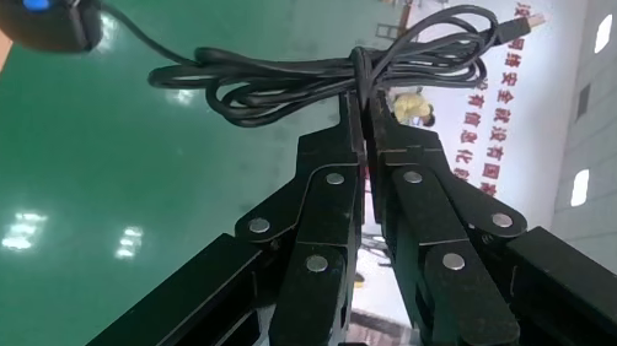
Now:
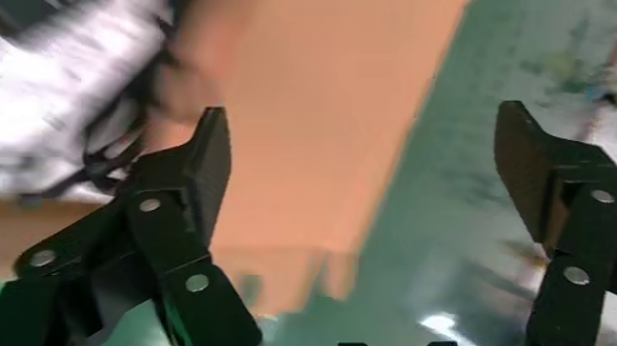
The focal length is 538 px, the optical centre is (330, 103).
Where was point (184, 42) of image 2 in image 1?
out of view
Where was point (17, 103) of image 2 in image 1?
out of view
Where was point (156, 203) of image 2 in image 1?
on the gripper
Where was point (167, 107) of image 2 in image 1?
out of view
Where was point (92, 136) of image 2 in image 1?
out of view
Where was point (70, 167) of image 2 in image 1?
out of view
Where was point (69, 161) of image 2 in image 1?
out of view
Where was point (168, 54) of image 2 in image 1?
out of view
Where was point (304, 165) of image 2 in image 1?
out of view
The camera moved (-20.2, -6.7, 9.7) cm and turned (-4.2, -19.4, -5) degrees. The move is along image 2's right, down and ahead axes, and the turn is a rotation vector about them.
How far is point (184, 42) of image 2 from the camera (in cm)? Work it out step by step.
In image 1: out of view, so can't triangulate
Depth by eye ≈ 31.1 cm
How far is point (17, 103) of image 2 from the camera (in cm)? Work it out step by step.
In image 1: out of view, so can't triangulate
Depth by eye ≈ 25.5 cm
